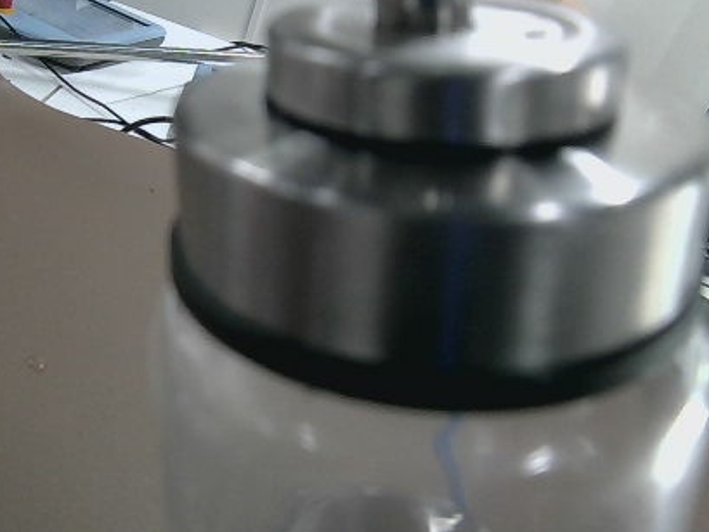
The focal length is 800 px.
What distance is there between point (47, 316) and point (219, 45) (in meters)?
0.77

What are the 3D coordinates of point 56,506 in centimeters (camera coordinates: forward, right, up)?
(32.0, -11.9, -9.6)

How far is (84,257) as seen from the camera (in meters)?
0.47

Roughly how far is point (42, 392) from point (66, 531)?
0.251 feet

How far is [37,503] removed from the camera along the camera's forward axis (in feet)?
1.04

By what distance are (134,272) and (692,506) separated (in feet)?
1.14

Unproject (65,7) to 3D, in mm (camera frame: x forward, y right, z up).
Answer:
(1029, -384, 342)

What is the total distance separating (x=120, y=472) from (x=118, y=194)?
0.24 metres

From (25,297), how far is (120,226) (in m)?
0.10

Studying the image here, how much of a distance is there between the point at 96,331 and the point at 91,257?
0.226ft

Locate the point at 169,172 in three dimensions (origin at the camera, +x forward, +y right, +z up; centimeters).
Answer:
(59.5, -14.0, 7.0)

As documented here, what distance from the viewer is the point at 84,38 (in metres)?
0.95

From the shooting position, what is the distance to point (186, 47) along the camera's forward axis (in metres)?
1.05

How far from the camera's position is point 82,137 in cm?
58.8

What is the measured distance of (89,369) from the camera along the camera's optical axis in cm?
39.1

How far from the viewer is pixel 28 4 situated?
3.231 feet

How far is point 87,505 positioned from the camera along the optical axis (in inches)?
12.87

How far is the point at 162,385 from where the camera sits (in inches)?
15.85
